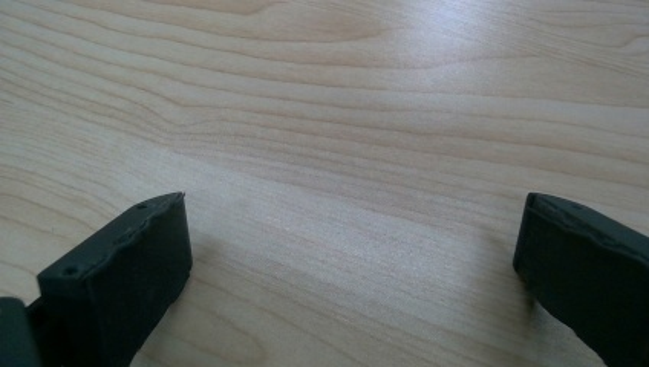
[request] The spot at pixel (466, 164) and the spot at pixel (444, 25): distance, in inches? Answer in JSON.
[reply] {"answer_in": 3}
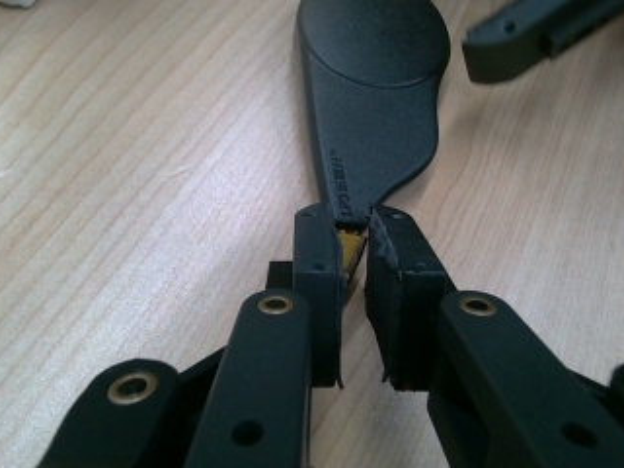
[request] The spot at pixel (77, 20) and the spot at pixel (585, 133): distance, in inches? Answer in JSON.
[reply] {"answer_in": 7}
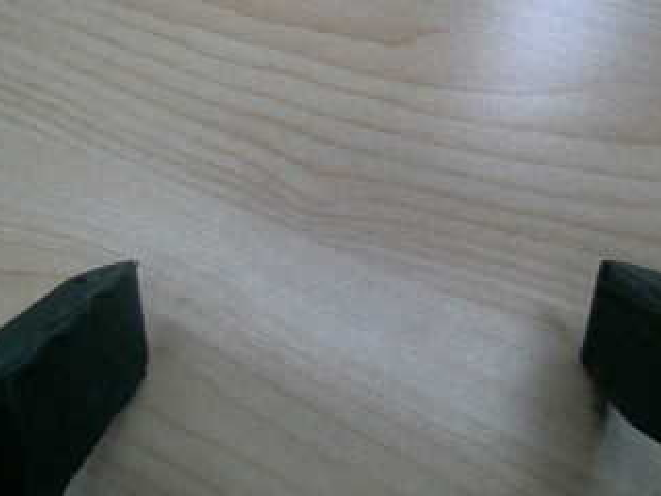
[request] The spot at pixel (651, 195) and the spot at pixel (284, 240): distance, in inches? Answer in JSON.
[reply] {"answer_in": 4}
